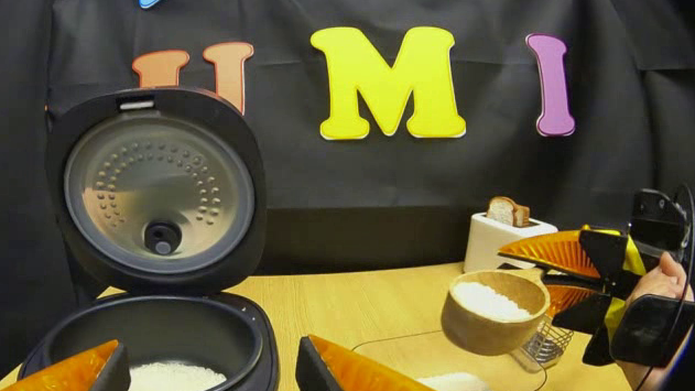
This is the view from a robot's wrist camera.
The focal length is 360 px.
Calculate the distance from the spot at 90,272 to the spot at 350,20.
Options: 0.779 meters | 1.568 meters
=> 0.779 meters
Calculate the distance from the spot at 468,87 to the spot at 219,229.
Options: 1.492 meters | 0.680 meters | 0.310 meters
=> 0.680 meters
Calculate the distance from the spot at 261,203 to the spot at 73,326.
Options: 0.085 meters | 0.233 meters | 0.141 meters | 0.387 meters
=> 0.233 meters
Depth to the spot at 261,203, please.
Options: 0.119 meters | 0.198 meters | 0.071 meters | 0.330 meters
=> 0.330 meters
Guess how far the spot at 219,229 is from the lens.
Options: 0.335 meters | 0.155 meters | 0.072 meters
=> 0.335 meters
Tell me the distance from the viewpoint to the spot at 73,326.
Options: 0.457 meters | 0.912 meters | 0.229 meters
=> 0.229 meters
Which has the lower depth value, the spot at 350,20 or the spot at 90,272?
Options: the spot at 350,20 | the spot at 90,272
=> the spot at 90,272
